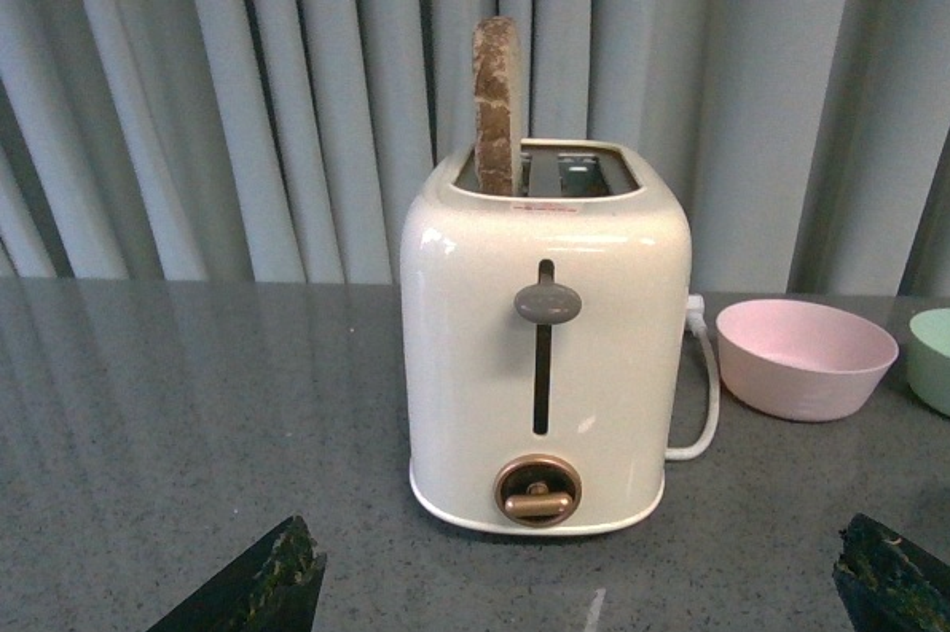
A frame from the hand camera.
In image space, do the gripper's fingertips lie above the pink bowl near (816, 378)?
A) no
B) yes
A
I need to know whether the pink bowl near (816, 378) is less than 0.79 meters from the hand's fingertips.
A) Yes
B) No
A
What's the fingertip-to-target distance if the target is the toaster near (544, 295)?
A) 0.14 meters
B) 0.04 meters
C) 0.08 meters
A
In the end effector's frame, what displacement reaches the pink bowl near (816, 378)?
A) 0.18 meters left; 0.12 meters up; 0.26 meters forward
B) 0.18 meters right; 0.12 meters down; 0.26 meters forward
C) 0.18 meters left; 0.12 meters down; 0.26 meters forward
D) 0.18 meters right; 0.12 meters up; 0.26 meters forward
B
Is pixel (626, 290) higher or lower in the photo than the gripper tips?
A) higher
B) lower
A
